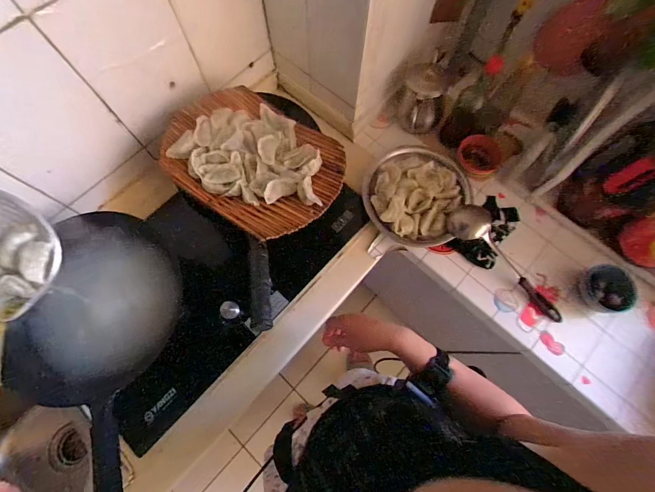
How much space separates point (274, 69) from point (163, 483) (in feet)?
3.251

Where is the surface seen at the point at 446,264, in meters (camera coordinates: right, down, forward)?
(0.283, 0.043, 0.763)

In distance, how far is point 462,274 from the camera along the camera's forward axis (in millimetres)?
757

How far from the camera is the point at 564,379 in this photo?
69.0 centimetres

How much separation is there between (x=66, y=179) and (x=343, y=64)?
24.62 inches

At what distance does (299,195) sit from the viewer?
2.042 feet

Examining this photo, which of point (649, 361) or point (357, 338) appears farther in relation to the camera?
point (649, 361)

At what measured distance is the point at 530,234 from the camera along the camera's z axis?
78.5 centimetres

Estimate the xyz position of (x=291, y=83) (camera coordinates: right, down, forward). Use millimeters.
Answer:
(-99, -444, 877)

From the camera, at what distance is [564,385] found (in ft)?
2.301

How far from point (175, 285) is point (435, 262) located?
583 millimetres

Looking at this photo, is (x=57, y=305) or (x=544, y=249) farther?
(x=544, y=249)

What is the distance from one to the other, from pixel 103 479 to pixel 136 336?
0.248 metres

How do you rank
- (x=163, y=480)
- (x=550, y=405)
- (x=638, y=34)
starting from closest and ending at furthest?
1. (x=638, y=34)
2. (x=163, y=480)
3. (x=550, y=405)

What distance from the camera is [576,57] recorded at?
0.711 metres

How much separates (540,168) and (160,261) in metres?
0.853

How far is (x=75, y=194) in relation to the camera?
676 mm

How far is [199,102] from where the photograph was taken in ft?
2.234

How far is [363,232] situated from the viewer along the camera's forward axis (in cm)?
76.8

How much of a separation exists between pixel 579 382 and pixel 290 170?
2.463ft

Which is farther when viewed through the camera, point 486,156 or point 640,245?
point 486,156

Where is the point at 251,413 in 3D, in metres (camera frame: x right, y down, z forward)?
(-0.330, 0.724, 1.389)

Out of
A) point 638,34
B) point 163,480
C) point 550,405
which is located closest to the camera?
point 638,34
